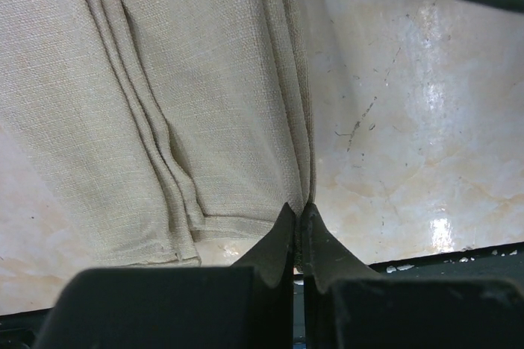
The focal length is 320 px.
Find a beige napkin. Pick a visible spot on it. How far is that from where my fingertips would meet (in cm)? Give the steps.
Where the fingertips would meet: pixel (300, 212), depth ≈ 14.9 cm
Beige napkin: pixel (145, 91), depth ≈ 15.6 cm
Forward = object depth - fingertip depth = 15.6 - 14.9 = 0.7 cm
Right of the fingertips ≈ -7.6 cm
Down from the fingertips ≈ -5.8 cm
Distance = sqrt(forward^2 + right^2 + down^2) = sqrt(0.7^2 + (-7.6)^2 + (-5.8)^2) = 9.6 cm
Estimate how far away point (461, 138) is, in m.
0.169
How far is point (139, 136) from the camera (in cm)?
16.4
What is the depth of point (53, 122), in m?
0.161
